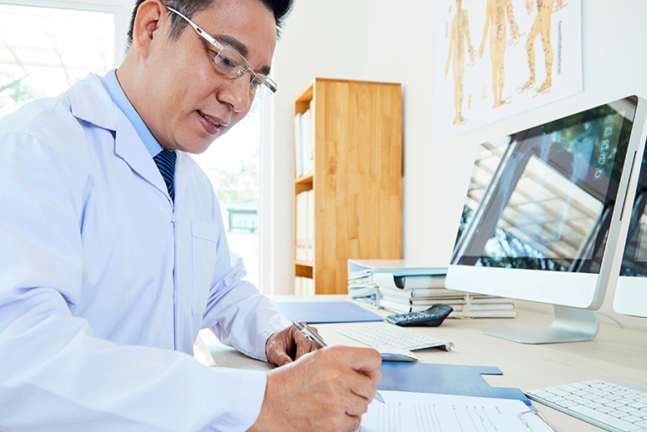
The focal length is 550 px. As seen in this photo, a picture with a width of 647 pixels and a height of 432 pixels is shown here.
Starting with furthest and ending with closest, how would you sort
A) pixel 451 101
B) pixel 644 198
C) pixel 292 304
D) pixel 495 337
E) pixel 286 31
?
pixel 286 31 > pixel 451 101 > pixel 292 304 > pixel 495 337 > pixel 644 198

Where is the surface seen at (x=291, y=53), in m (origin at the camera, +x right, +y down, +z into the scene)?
(-0.19, -0.94, 3.11)

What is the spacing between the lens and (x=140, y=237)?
2.88 ft

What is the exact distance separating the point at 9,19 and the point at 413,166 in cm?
245

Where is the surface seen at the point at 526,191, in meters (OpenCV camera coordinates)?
(0.45, -0.05, 1.23)

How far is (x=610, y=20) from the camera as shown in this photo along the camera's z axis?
4.60ft

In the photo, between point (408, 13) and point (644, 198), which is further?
point (408, 13)

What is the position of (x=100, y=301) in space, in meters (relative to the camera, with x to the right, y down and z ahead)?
(-0.34, 0.13, 0.83)

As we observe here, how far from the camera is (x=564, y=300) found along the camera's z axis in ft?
3.39

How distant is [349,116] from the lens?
2.64 metres

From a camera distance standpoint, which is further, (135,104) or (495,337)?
(495,337)

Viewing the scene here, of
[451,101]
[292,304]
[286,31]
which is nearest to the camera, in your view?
[292,304]

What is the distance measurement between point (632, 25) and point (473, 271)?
2.33 feet

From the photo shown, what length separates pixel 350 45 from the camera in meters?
3.21

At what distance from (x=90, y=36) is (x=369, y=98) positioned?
5.85 ft

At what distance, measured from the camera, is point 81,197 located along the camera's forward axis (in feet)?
2.62

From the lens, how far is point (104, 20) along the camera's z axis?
10.5ft

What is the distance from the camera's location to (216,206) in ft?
4.20

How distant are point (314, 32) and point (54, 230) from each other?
272cm

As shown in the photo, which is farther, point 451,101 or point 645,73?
point 451,101

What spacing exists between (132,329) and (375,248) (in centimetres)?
187

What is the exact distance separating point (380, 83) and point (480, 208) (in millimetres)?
1422

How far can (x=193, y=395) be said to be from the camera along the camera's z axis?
1.98ft
